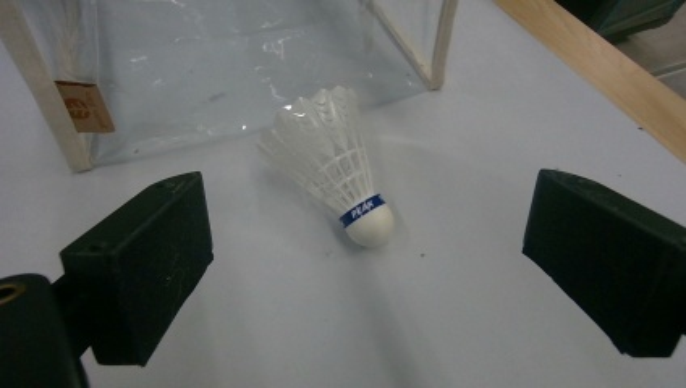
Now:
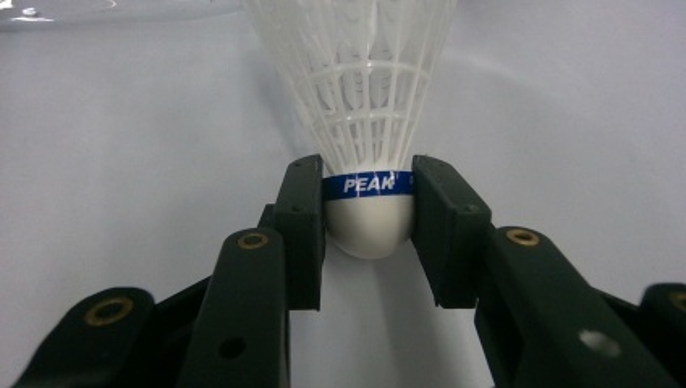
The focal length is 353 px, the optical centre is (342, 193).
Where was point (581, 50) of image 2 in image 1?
[452, 124]
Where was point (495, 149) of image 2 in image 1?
[417, 182]
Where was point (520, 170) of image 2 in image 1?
[432, 191]
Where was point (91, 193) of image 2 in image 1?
hidden
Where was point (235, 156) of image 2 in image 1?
[273, 209]
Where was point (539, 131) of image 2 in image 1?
[438, 169]
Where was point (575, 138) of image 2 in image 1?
[458, 169]
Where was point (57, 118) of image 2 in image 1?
hidden
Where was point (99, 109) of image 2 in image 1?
hidden
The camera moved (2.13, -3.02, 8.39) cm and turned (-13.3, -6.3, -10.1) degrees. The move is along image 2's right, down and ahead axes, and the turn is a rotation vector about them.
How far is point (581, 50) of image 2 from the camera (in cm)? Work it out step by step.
Match in image 1: (452, 124)
Lens distortion: small
Corrected for the turn = (452, 124) rotated by (13.3, 6.3, 10.1) degrees = (526, 55)
Disparity in x = 526 - 581 = -55 px
Pixels from centre = 526 - 342 = 184 px
Depth = (focal length * move right - pixels from centre * move ahead) / disparity = (353 * 2.13 - 184 * 8.39) / (-55) = (751.89 - 1543.76) / (-55) = -791.87 / (-55) = 14.4 cm
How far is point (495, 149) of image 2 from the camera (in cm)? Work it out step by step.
Match in image 1: (417, 182)
Lens distortion: small
Corrected for the turn = (417, 182) rotated by (13.3, 6.3, 10.1) degrees = (470, 115)
Disparity in y = 115 - 149 = -34 px
Pixels from centre = 115 - 193 = -78 px
Depth = (focal length * move down - pixels from centre * move ahead) / disparity = (353 * (-3.02) - (-78) * 8.39) / (-34) = (-1066.06 - (-654.42)) / (-34) = -411.64 / (-34) = 12.1 cm
